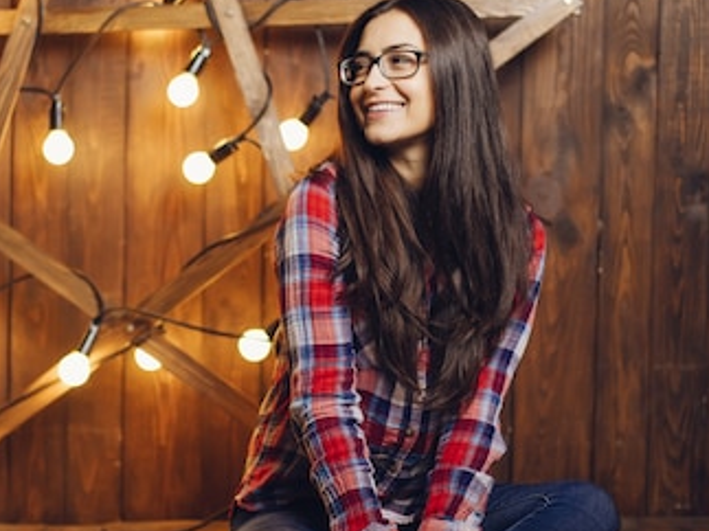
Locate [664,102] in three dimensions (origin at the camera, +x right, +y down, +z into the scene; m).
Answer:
(0.60, -0.32, 2.41)

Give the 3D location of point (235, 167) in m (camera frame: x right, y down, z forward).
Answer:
(-0.23, -0.19, 2.34)

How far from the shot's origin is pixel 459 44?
1.80 metres

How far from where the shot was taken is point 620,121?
2.41 m

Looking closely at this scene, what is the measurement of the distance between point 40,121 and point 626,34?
115cm

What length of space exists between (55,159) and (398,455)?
82 centimetres

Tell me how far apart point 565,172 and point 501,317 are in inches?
26.7

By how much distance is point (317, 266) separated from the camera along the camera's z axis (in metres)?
1.76

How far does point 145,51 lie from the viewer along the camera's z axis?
2.32 meters

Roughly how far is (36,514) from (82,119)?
772mm

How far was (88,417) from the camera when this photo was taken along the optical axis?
2354 millimetres

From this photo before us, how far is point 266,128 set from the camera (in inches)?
86.5

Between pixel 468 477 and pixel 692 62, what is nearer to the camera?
pixel 468 477

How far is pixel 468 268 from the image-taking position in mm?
1816

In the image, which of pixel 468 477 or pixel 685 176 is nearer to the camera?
pixel 468 477

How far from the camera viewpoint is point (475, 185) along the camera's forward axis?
1812mm

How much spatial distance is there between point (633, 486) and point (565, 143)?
27.0 inches

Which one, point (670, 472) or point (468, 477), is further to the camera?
point (670, 472)

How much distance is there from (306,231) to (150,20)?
0.67m

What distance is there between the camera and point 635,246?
2.42 meters

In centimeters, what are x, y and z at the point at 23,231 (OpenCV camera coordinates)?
(-64, -7, 232)
